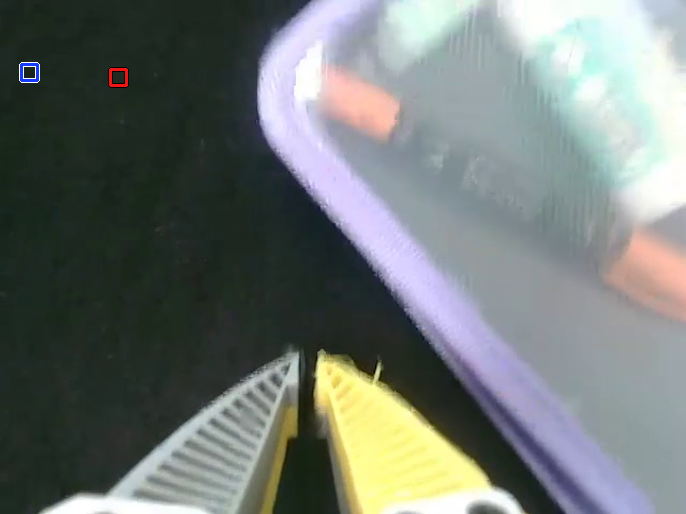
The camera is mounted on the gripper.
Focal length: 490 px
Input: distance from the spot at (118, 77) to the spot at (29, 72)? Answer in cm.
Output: 2.7 centimetres.
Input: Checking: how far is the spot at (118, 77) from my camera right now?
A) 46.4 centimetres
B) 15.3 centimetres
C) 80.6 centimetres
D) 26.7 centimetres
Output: B) 15.3 centimetres
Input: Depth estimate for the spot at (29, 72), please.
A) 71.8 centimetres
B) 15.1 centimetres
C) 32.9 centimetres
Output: B) 15.1 centimetres
